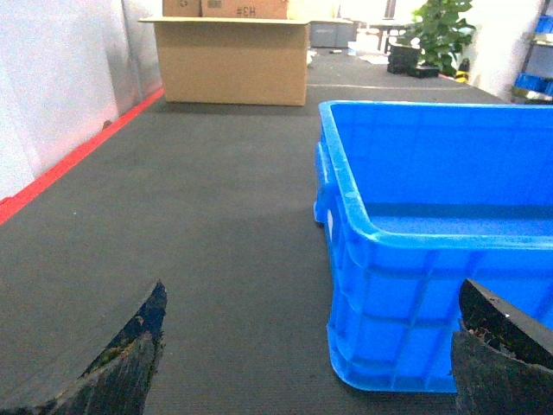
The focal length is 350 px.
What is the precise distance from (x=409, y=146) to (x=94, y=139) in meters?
0.73

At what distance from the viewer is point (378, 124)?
1.625 ft

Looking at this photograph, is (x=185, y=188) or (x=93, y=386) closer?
(x=93, y=386)

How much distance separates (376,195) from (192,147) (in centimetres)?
45.5

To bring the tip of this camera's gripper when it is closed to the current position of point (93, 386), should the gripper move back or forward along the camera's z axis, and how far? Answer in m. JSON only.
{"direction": "back", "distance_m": 0.029}

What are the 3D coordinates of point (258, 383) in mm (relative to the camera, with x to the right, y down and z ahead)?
(-25, 149, 310)

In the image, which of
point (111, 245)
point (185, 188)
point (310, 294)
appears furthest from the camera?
point (185, 188)

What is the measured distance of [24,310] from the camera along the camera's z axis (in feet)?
1.25

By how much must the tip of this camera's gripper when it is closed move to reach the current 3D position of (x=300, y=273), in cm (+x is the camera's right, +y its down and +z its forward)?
(0.8, 4.9, 33.5)

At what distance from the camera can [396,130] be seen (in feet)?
1.64

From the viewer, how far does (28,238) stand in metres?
0.49

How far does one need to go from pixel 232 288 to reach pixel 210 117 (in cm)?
71.3

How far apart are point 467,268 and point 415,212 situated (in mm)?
338

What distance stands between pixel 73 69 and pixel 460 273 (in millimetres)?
905

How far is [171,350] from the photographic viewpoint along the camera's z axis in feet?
1.10

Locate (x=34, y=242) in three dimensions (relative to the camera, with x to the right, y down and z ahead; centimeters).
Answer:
(-35.2, 3.8, 48.6)

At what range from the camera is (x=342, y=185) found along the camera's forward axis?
27.6 cm

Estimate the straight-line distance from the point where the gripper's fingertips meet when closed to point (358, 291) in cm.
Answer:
16.6

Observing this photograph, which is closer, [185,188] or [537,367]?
[537,367]

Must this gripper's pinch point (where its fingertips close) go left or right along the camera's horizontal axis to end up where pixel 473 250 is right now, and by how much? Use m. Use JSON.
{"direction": "right", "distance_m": 0.104}

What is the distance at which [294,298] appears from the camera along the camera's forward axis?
1.303 ft

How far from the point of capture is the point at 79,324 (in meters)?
0.36

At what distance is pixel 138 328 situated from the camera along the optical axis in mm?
86

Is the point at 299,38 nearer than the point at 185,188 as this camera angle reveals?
No

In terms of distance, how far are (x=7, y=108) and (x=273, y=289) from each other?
1.928 ft

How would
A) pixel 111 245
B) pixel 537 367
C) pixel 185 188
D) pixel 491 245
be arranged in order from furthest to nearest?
pixel 185 188 > pixel 111 245 > pixel 491 245 > pixel 537 367

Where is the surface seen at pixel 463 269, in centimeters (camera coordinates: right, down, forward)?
(11.2, 3.4, 22.3)
